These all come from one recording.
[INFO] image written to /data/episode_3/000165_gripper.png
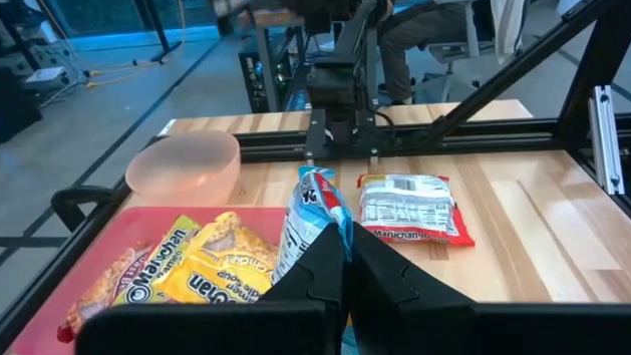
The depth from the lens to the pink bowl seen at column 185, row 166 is 54 cm.
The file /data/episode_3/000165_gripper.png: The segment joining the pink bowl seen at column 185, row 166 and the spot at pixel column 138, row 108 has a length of 286 cm.
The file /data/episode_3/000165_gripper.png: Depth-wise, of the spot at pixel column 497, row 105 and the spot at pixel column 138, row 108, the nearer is the spot at pixel column 497, row 105.
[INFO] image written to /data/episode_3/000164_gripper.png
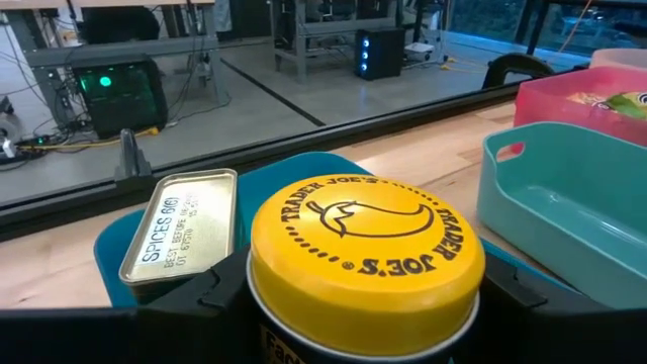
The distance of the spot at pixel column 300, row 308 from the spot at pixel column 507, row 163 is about 25 cm.
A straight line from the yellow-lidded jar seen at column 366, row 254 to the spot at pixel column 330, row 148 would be 28 cm long.
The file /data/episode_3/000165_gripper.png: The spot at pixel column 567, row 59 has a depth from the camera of 268 cm.
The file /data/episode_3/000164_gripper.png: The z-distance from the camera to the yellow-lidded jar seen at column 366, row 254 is 6 cm.
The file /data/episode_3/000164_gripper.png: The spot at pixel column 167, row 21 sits 265 cm from the camera.
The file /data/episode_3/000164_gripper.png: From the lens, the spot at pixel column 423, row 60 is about 416 cm away.
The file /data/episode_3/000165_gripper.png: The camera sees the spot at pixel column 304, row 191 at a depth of 13 cm.
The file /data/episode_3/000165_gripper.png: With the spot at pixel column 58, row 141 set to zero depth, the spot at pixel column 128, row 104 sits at 44 cm.
